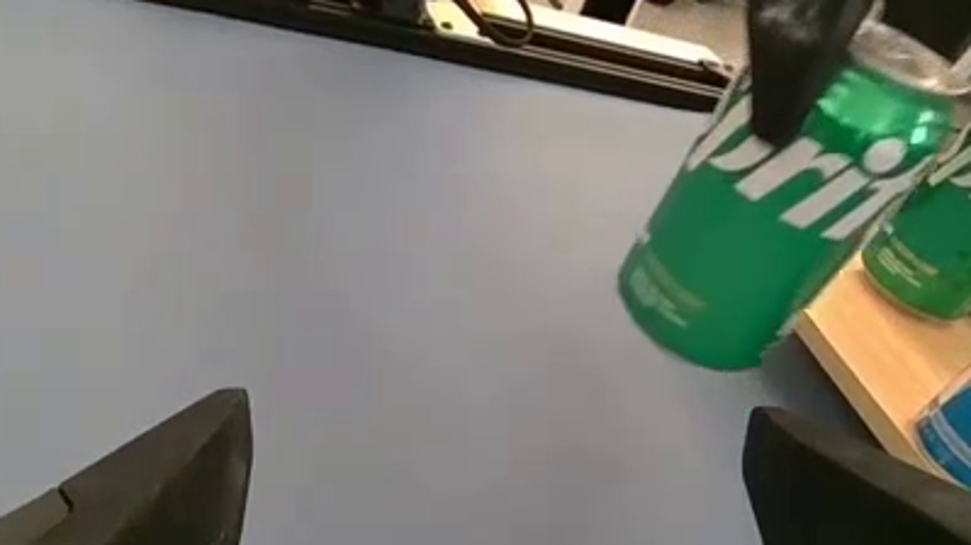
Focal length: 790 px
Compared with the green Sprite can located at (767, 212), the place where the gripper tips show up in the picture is lower.
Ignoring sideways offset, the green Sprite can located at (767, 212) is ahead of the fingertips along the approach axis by 14.3 cm.
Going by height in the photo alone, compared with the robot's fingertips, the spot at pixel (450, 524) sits lower.
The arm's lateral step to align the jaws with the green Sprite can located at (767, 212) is 9.0 cm to the right.
